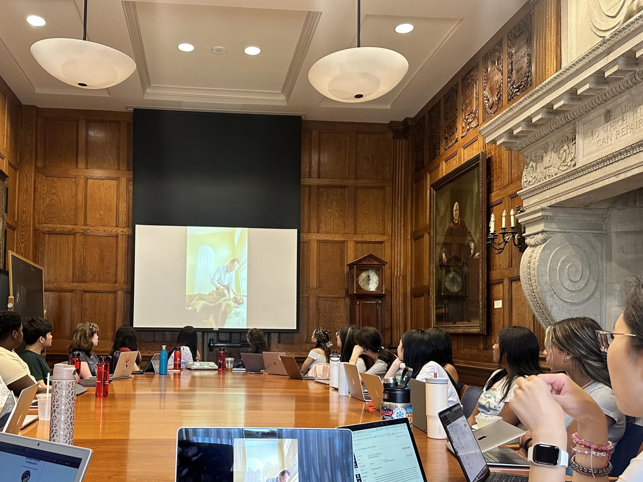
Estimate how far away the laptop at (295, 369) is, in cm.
528.5
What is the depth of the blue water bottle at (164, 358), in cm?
528.5
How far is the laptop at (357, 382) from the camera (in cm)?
345.3
